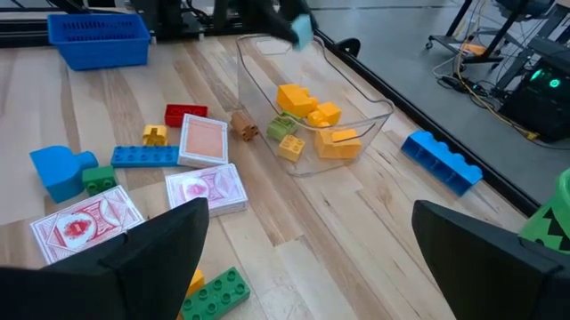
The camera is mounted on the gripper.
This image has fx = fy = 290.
Along the horizontal axis, does the gripper sit right of the blue brick located at (460, 174)?
Answer:
No.
Given that the small yellow brick located at (289, 150) won't move, must the blue brick located at (460, 174) go left or right to reach it?
Answer:
Left.
